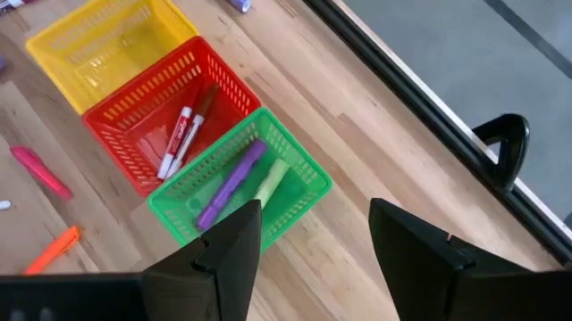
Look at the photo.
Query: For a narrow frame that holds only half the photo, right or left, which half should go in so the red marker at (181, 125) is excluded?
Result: Right.
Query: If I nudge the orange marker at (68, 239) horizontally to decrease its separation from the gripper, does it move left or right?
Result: Right.
